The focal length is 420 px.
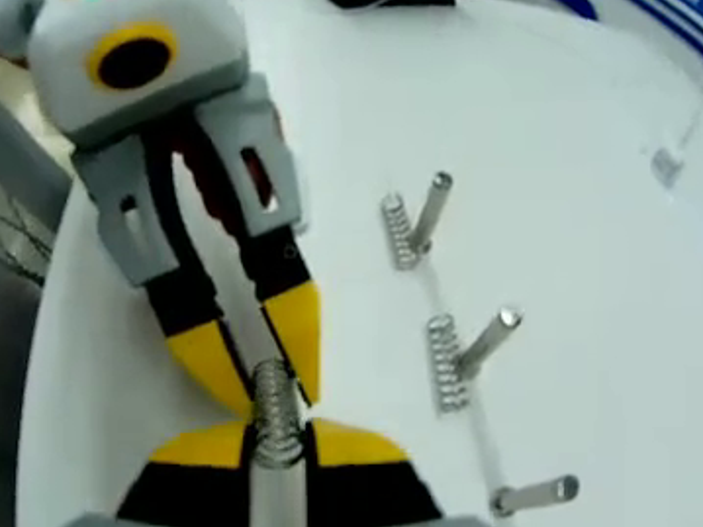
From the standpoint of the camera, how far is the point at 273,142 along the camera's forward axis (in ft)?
0.488

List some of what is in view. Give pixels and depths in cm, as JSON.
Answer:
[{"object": "spring", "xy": [394, 230], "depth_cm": 26.8}]

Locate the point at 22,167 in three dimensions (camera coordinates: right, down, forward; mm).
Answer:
(-236, -66, 223)

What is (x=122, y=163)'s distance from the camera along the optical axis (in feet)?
0.446

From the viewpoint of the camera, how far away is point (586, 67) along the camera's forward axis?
1.724 ft

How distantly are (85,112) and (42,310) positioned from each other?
159mm

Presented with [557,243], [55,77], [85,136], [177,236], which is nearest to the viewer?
[55,77]

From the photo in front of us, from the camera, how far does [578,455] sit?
195mm

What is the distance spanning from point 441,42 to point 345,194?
333 mm

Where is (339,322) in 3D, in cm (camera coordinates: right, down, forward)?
(-0.6, 3.3, 22.9)

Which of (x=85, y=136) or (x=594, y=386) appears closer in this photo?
(x=85, y=136)

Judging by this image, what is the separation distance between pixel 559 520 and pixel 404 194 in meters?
0.240

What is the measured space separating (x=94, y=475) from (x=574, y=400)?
266 mm

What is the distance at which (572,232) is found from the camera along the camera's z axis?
0.297 m

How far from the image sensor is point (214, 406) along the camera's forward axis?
190 millimetres

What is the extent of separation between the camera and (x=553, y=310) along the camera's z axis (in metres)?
0.251

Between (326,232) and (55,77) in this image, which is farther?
(326,232)

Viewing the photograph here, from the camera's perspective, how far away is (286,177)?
0.490 feet
